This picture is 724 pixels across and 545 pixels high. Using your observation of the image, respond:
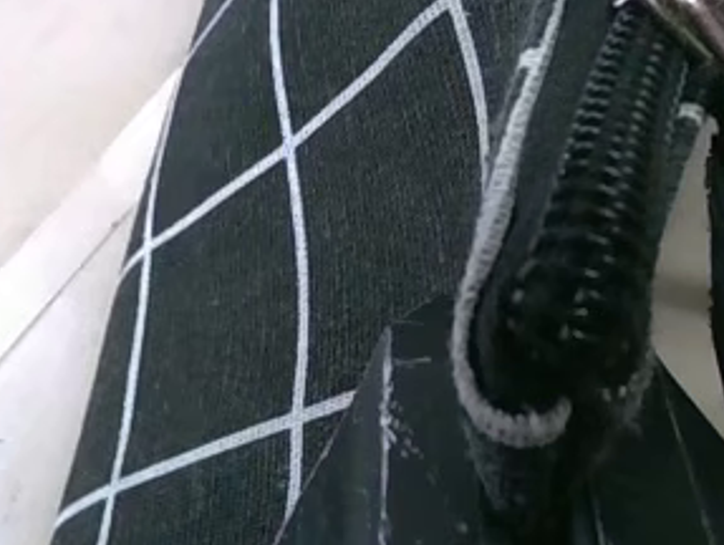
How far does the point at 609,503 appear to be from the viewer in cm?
6.4

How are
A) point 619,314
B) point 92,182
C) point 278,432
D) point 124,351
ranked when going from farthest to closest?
point 92,182 > point 124,351 > point 278,432 > point 619,314

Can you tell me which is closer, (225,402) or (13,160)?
(225,402)

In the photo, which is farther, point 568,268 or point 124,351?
point 124,351

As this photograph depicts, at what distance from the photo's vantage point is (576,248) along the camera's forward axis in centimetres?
6.2

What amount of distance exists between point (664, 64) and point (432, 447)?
0.107 ft

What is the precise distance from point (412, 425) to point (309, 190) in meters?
0.072

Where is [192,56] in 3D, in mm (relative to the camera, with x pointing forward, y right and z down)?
(203, -34, -44)

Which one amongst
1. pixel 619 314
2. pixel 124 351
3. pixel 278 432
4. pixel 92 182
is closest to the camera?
pixel 619 314

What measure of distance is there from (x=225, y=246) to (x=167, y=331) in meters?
0.018

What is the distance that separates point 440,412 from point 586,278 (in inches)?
0.59

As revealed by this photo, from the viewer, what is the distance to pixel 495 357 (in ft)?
0.202

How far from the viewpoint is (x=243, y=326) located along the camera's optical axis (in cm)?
13.9

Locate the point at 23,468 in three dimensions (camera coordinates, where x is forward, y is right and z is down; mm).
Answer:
(170, -57, 33)

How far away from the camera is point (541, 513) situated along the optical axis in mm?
64

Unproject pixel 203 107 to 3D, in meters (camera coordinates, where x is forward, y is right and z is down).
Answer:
(0.181, -0.028, -0.030)

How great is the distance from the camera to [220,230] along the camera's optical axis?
15.5 cm

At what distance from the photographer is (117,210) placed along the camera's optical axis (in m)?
0.200

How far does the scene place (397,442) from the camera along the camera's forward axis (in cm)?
6.7

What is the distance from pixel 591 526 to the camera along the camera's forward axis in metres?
0.063

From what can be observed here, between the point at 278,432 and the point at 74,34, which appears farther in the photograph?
the point at 74,34
